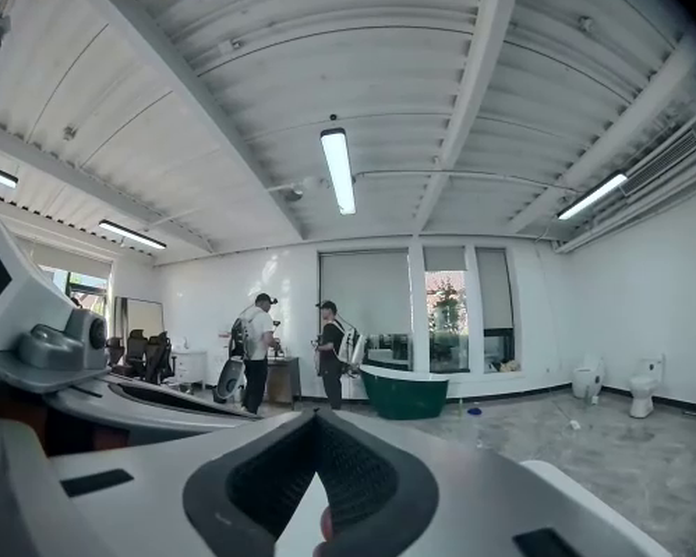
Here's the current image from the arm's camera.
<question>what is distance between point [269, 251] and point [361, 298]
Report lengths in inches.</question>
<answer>72.6 inches</answer>
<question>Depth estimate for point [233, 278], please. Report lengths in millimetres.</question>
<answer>3576 millimetres</answer>
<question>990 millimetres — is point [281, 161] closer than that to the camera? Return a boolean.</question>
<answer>false</answer>
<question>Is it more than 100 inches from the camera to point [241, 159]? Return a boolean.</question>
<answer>false</answer>
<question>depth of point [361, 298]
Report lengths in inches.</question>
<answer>138.3 inches</answer>
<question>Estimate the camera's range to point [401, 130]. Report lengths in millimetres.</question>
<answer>1747 millimetres</answer>
